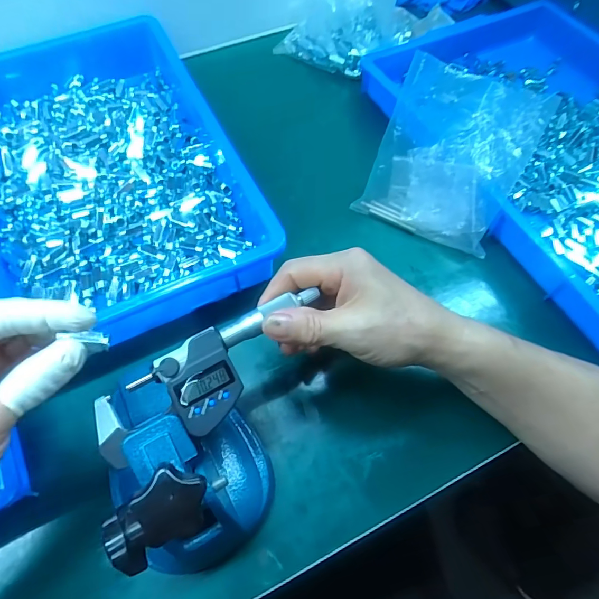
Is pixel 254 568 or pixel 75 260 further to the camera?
pixel 75 260

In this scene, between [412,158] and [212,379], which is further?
[412,158]

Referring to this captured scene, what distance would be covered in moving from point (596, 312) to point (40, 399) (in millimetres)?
396

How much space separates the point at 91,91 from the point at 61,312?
13.95 inches

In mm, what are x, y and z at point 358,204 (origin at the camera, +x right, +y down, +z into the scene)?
(61, -99, 440)

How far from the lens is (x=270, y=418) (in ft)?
1.122

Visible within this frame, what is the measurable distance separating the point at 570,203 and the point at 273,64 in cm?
40.6

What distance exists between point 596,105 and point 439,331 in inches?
16.74

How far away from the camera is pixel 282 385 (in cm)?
35.7

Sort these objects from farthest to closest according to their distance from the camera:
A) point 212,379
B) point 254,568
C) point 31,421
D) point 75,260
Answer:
point 75,260 > point 31,421 > point 254,568 > point 212,379

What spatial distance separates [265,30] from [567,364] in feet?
1.760

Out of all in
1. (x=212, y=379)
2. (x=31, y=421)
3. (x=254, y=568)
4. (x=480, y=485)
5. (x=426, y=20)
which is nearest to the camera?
(x=212, y=379)

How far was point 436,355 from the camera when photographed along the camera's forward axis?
10.99 inches

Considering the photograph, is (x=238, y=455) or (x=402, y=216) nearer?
(x=238, y=455)

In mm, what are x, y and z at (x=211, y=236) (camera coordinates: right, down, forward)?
(-83, -60, 401)

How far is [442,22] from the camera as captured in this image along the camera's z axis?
1.712 ft

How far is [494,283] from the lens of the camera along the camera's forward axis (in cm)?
44.4

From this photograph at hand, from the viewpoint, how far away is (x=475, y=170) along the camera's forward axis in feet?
1.264

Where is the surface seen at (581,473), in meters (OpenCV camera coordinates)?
(0.200, 0.124, 0.301)

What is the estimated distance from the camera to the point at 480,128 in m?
0.372

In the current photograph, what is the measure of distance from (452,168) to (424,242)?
7.3cm

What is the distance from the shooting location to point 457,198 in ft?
1.313

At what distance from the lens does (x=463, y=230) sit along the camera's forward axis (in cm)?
40.6
